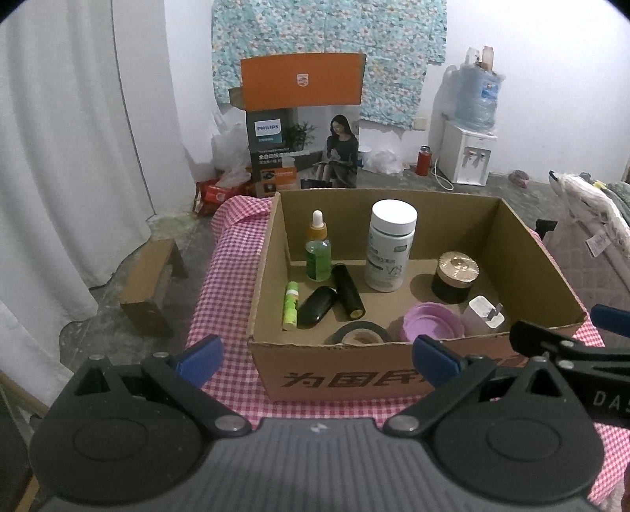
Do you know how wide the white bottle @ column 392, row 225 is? 2.0 inches
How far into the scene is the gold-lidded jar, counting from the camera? 13.5 inches
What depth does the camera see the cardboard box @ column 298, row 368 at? 8.5 inches
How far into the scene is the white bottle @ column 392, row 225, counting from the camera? 12.1 inches
